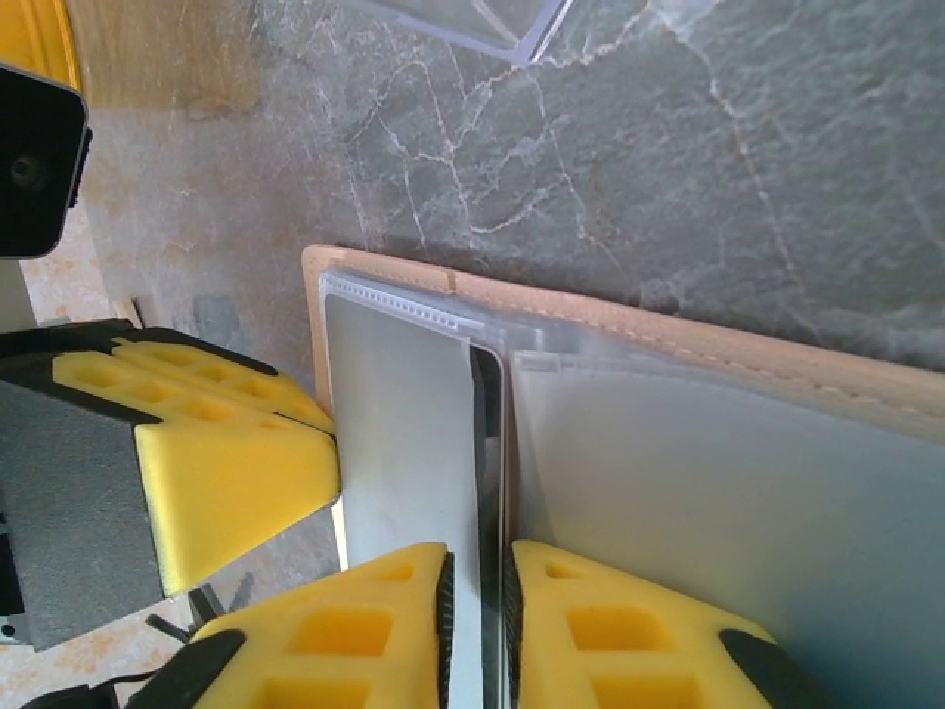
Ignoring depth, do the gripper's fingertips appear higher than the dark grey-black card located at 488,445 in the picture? No
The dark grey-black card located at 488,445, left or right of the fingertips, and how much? 0.1 cm to the right
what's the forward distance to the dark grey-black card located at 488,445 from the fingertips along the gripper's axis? 0.8 cm
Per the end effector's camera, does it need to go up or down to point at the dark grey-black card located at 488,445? Up
